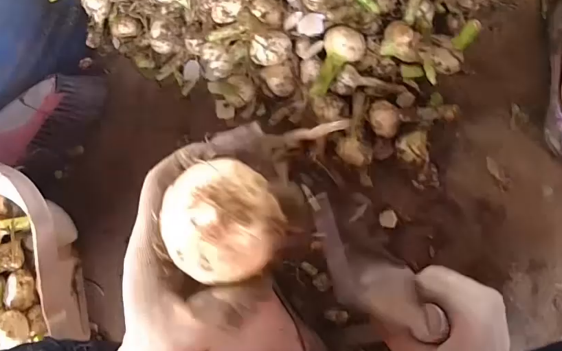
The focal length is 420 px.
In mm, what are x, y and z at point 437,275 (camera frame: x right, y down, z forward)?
(113, 68, 280)

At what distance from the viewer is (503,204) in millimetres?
582

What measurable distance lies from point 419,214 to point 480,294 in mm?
372

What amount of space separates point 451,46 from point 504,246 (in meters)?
0.310

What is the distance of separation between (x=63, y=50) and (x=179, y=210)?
0.598 metres

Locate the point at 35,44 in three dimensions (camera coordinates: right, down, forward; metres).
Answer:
(-0.385, -0.226, 0.570)

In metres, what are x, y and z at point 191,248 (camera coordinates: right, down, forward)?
(-0.044, 0.035, 0.200)

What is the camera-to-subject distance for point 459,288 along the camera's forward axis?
0.858ft

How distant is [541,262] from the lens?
0.570 metres

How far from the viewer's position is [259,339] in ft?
1.649

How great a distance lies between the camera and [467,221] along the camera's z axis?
1.952ft

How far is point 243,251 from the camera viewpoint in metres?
0.200

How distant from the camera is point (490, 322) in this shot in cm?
24.2

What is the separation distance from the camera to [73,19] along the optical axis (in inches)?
24.43

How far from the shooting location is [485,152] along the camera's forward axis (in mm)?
589
